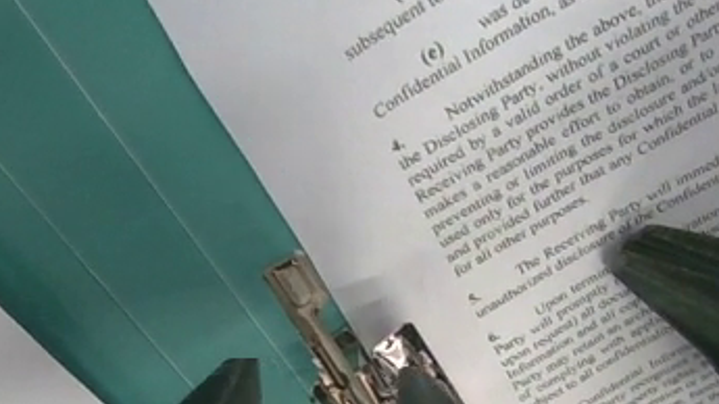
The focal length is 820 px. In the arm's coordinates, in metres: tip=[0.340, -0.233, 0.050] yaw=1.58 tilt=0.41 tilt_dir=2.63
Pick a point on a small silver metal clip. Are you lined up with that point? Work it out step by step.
Small silver metal clip: pixel (359, 377)
Where the gripper would land: (298, 304)
Error right in the image ~ 0.013 m
Error up in the image ~ -0.019 m
Image right, in the arm's axes = (cos(yaw), sin(yaw)) = (cos(1.58), sin(1.58)) = (-0.009, 1.000)
Image up, in the arm's axes = (-sin(yaw), cos(yaw)) = (-1.000, -0.009)
Move = error right * image right + error up * image up = 0.013 * (-0.009, 1.000) + (-0.019) * (-1.000, -0.009) = (0.019, 0.013) m
Goal = tip + move = (0.340, -0.233) + (0.019, 0.013) = (0.359, -0.220) m
Length of the move = sqrt(0.019**2 + 0.013**2) = 0.023 m
Lined up (within 0.02 m)? 0.023 >= 0.02, so no
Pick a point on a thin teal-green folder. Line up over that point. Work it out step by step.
Thin teal-green folder: pixel (3, 76)
Where the gripper would land: (298, 304)
Error right in the image ~ -0.051 m
Error up in the image ~ 0.051 m
Image right, in the arm's axes = (cos(yaw), sin(yaw)) = (cos(1.58), sin(1.58)) = (-0.009, 1.000)
Image up, in the arm's axes = (-sin(yaw), cos(yaw)) = (-1.000, -0.009)
Move = error right * image right + error up * image up = -0.051 * (-0.009, 1.000) + 0.051 * (-1.000, -0.009) = (-0.051, -0.051) m
Goal = tip + move = (0.340, -0.233) + (-0.051, -0.051) = (0.289, -0.284) m
Length of the move = sqrt((-0.051)**2 + (-0.051)**2) = 0.072 m
Lined up already (within 0.02 m)? 0.072 >= 0.02, so no
